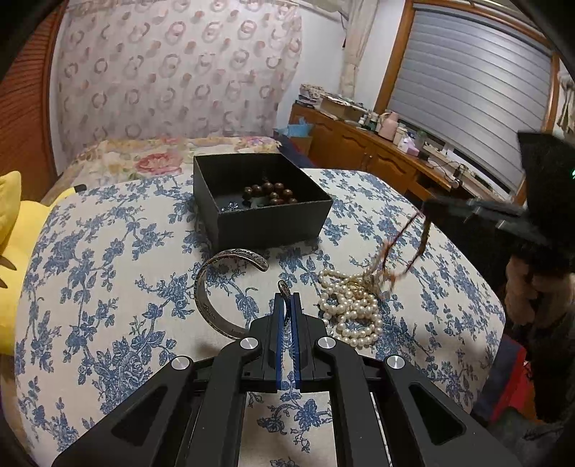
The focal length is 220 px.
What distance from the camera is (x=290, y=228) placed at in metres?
0.234

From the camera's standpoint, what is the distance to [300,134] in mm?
1831

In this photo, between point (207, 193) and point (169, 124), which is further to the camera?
point (169, 124)

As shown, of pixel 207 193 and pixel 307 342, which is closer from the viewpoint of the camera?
pixel 307 342

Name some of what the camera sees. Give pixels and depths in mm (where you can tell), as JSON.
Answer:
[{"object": "brown wooden bead bracelet", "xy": [271, 192]}, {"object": "small silver ring", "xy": [284, 289]}, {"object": "red cord bracelet", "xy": [403, 248]}, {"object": "pearl strand", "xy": [354, 309]}, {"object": "engraved silver cuff bangle", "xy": [219, 284]}, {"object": "floral-cloth counter", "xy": [108, 287], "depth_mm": 151}]

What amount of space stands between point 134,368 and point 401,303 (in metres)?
0.267

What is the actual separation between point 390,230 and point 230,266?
262mm

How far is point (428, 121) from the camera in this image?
1338 millimetres

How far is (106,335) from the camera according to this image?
122 millimetres

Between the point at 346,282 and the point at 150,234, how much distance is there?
218 millimetres

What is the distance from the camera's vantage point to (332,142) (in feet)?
5.581

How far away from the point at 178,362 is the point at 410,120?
6.917 ft

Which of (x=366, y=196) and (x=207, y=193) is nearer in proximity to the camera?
(x=207, y=193)

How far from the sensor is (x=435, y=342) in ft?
0.624

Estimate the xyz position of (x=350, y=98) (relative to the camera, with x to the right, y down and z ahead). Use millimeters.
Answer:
(621, -1433, 1773)

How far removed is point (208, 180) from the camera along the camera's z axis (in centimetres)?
26.9

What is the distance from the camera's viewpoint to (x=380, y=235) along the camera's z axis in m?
0.315

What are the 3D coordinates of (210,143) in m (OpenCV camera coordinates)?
(-0.460, -0.603, 1.168)
